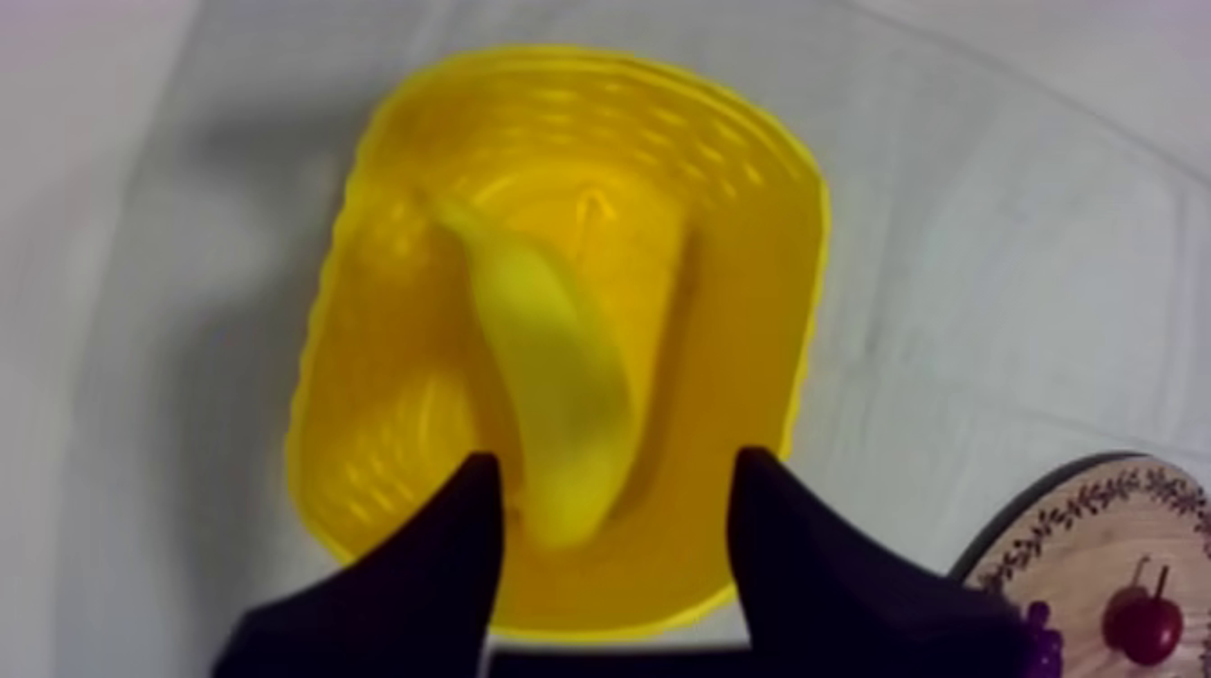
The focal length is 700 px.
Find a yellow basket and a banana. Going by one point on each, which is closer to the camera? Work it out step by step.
Yellow basket: at (757, 235), depth ≈ 32.0 cm
Banana: at (548, 388), depth ≈ 35.8 cm
Compare the depths: 32.0 < 35.8
Answer: yellow basket
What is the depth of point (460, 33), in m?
0.384
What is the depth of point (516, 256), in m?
0.364
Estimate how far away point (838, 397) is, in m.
0.379
